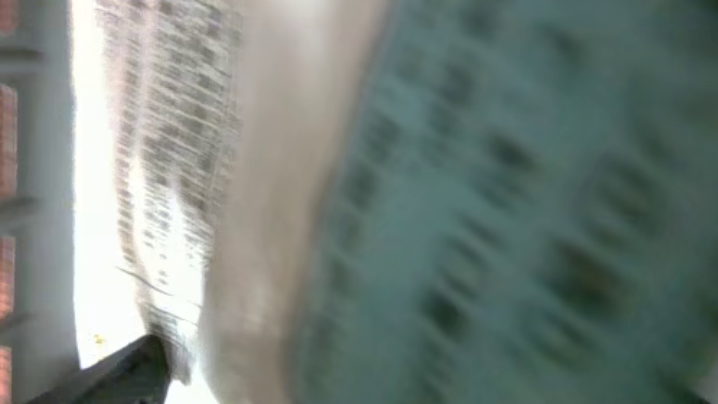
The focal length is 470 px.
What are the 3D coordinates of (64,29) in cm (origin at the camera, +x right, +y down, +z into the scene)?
(-6.0, -3.5, 9.5)

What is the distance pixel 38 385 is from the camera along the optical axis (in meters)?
0.142

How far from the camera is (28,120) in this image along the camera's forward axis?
0.329 feet

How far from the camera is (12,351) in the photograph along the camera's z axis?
126 millimetres

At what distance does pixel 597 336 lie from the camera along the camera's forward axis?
74mm

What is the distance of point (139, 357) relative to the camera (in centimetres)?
8.8

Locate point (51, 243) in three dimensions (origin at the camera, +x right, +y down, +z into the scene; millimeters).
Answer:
(-80, 11, 121)

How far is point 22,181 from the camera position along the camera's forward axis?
0.106 m

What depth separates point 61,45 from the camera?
0.097m

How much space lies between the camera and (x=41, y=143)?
105mm

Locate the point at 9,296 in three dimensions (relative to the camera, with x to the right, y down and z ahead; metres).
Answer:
(-0.088, 0.024, 0.117)

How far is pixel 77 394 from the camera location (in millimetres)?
71
